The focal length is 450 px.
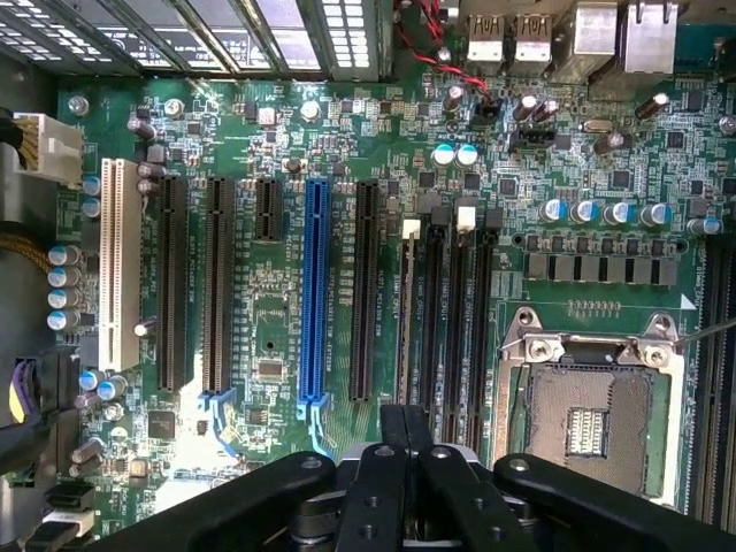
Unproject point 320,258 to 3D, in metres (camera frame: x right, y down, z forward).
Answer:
(-0.019, -0.009, 0.185)

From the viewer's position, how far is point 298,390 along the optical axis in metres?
0.190

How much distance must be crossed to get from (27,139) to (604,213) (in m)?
0.222

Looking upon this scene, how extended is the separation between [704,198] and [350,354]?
158mm

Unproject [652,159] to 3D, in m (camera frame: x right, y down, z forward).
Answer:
(0.117, -0.050, 0.183)

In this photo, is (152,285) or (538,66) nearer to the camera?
(538,66)

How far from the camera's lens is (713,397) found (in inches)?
7.17

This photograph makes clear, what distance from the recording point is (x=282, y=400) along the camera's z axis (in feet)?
0.639

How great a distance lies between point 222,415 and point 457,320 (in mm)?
105

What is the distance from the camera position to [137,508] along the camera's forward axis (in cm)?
20.0

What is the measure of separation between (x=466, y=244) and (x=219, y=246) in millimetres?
101

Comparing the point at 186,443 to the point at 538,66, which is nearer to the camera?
the point at 538,66

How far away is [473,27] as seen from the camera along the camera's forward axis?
167 millimetres

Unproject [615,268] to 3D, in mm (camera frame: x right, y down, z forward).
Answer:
(100, -5, 181)

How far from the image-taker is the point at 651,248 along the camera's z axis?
185 millimetres

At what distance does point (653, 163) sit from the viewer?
7.21 inches

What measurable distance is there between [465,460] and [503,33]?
0.497ft

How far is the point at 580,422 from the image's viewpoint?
0.614 ft

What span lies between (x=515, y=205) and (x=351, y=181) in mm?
69

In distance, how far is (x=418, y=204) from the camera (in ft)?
0.611
